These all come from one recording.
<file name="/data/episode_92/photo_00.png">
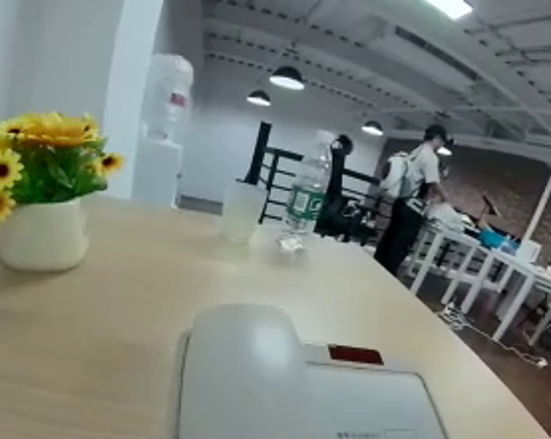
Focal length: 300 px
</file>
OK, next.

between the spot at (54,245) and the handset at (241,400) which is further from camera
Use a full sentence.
Depth comparison of the spot at (54,245) and the handset at (241,400): the farther is the spot at (54,245).
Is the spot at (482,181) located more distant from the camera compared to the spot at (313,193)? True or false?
True
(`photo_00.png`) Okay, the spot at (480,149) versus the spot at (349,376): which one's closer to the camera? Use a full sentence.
Weighing the spot at (480,149) against the spot at (349,376) for camera distance, the nearer is the spot at (349,376).
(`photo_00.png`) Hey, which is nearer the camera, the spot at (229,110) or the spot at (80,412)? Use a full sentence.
Looking at the spot at (229,110) and the spot at (80,412), the camera sits closer to the spot at (80,412).
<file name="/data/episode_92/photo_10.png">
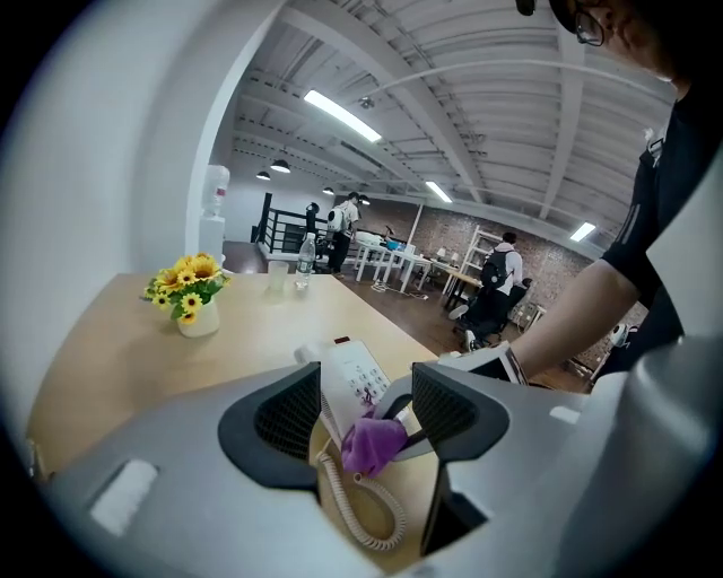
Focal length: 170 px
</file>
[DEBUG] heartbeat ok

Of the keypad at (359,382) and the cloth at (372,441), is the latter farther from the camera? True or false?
False
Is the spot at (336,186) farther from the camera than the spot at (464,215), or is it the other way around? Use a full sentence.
Ranking the spot at (336,186) and the spot at (464,215) by depth, the farther comes out as the spot at (336,186).
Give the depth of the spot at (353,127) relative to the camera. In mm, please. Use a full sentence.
Looking through the camera, the spot at (353,127) is about 1862 millimeters away.
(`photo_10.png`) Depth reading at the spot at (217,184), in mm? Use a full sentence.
By my estimate, the spot at (217,184) is 1099 millimeters from the camera.
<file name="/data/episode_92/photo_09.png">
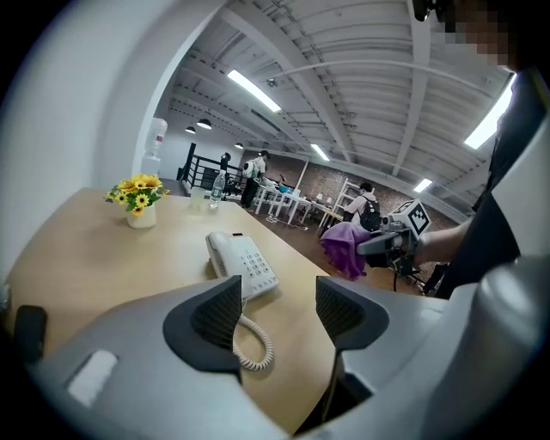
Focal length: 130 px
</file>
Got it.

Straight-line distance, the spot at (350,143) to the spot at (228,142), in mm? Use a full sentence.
From the spot at (350,143) to the spot at (228,142) it is 5063 millimeters.
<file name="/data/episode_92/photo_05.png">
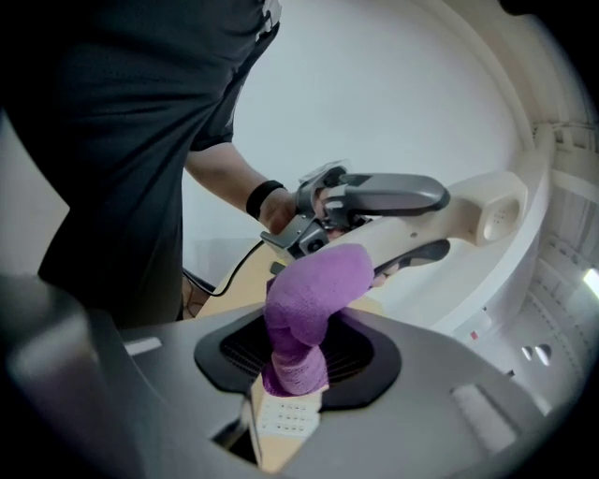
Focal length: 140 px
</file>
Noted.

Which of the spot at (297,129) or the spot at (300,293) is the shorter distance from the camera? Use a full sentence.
Looking at the spot at (297,129) and the spot at (300,293), the camera sits closer to the spot at (300,293).
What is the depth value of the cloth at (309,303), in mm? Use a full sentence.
The distance from the camera to the cloth at (309,303) comes out to 76 millimeters.
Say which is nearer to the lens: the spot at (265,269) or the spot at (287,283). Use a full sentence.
Comparing how far the spot at (265,269) and the spot at (287,283) are from the camera, the nearer is the spot at (287,283).
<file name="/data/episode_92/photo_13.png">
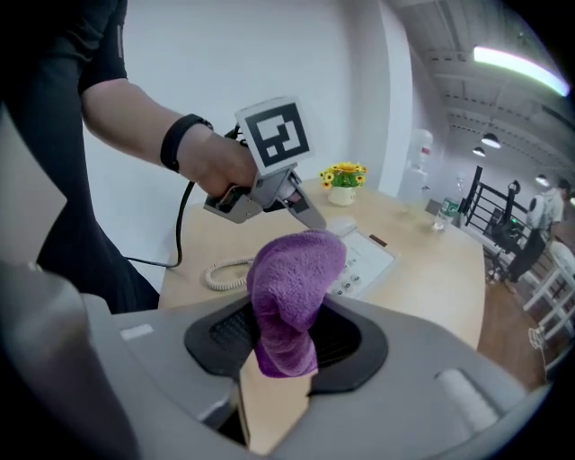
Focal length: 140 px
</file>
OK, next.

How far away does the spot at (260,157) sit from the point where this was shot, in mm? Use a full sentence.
The estimated depth of the spot at (260,157) from the camera is 122 millimeters.
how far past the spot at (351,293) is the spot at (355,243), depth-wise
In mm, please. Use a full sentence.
With the spot at (351,293) set to zero depth, the spot at (355,243) sits at 65 millimeters.
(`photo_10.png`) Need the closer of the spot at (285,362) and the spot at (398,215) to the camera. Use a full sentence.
Measured from the camera, the closer of the spot at (285,362) and the spot at (398,215) is the spot at (285,362).
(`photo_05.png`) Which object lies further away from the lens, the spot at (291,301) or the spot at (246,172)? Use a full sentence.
In terms of distance to the camera, between the spot at (291,301) and the spot at (246,172) the larger belongs to the spot at (246,172).
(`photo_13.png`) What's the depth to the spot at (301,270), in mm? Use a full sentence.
The range from the camera to the spot at (301,270) is 82 millimeters.
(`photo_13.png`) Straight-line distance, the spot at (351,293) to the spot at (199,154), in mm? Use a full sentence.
Going straight from the spot at (351,293) to the spot at (199,154) covers 271 millimeters.
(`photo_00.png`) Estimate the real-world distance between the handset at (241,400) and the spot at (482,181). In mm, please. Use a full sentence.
Between the handset at (241,400) and the spot at (482,181), the distance is 6157 millimeters.
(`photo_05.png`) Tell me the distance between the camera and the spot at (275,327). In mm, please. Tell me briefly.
The scene depth at the spot at (275,327) is 77 millimeters.
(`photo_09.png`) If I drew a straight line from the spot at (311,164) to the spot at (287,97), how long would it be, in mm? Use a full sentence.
A string stretched from the spot at (311,164) to the spot at (287,97) would measure 3094 millimeters.
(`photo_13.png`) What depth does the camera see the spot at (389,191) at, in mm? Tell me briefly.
The scene depth at the spot at (389,191) is 1136 millimeters.
